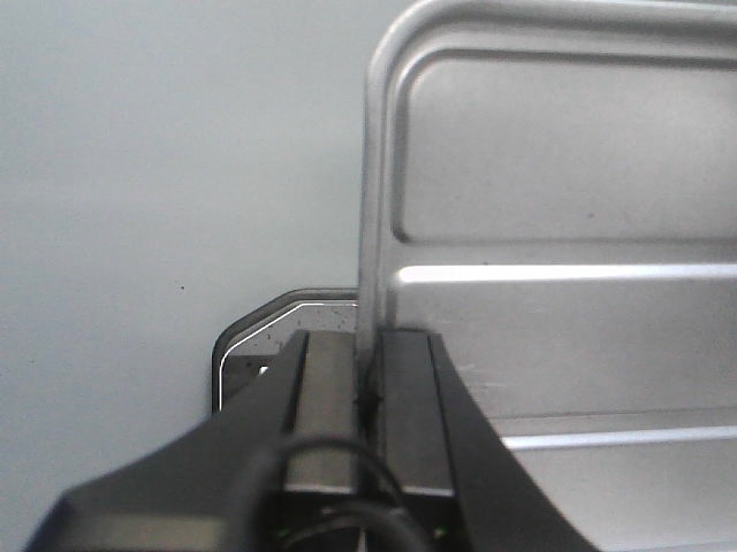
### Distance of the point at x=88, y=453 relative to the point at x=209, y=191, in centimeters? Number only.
44.8

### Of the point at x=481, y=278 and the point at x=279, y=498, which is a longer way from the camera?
point at x=481, y=278

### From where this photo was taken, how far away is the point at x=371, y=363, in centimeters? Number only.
11.2

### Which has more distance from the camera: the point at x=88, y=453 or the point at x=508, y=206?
point at x=88, y=453

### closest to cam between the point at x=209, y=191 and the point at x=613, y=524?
point at x=613, y=524

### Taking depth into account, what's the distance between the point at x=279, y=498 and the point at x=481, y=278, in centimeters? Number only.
6.8

